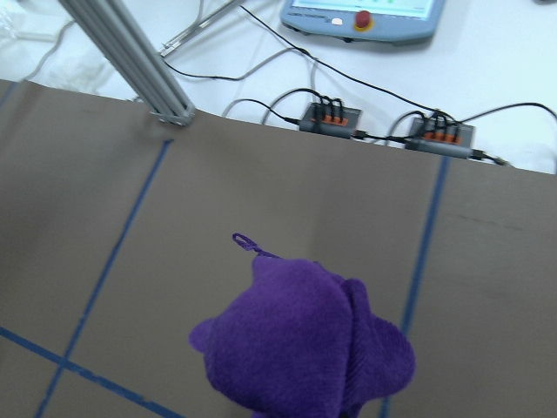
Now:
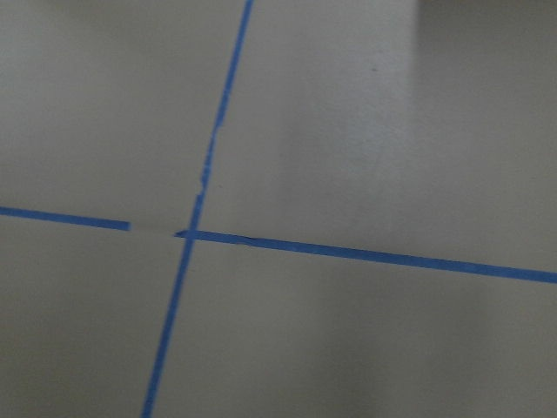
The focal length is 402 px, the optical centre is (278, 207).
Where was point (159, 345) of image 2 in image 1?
out of view
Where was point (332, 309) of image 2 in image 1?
out of view
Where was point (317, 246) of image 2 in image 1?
out of view
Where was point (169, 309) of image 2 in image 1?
out of view
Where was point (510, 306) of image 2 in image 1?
out of view
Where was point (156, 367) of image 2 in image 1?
out of view
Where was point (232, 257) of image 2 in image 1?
out of view
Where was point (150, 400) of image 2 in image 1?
out of view
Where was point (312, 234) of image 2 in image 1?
out of view
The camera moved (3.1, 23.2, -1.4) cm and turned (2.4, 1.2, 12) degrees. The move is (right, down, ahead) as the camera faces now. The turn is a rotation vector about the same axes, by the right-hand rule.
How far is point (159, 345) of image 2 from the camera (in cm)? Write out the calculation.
Same point in image 1: out of view, so can't triangulate
Depth by eye ≈ 41.7 cm
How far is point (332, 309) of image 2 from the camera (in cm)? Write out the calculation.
Same point in image 1: out of view, so can't triangulate
Depth by eye ≈ 39.8 cm
